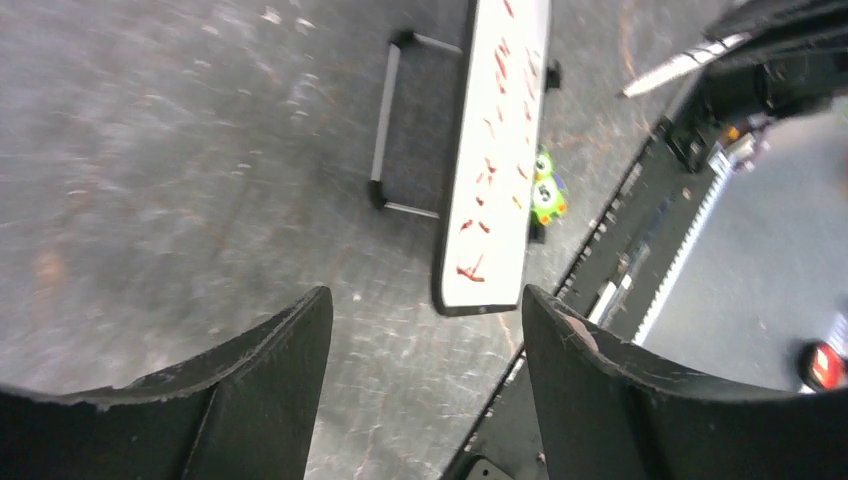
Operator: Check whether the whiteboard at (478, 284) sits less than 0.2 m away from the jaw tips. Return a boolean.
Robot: true
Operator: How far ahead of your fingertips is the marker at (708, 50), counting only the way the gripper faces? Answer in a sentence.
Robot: The approach-axis offset between the TCP and the marker at (708, 50) is 0.147 m.
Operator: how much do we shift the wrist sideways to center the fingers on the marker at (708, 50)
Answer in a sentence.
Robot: The left/right displacement of the marker at (708, 50) relative to the tool tip is 0.154 m to the right.
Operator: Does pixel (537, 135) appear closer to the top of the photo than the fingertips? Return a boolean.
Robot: True.
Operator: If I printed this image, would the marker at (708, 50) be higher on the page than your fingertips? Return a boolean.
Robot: True.
